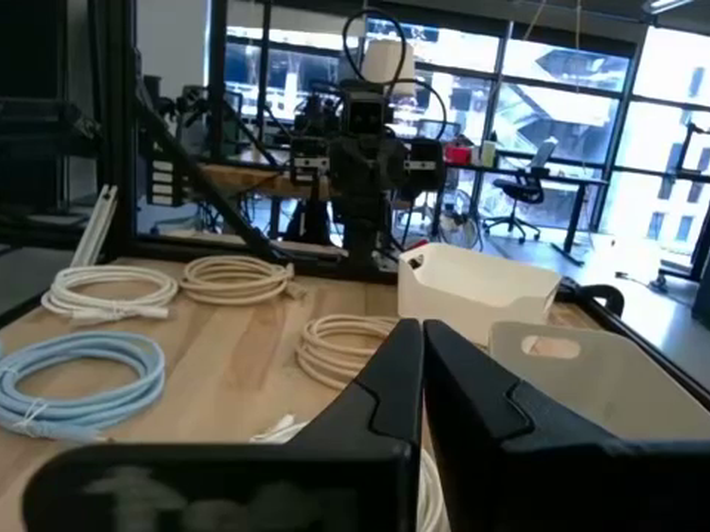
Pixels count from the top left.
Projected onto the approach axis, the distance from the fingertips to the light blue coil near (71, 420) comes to 0.197 metres.
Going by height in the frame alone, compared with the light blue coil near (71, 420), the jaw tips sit higher.
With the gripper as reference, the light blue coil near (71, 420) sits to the left.
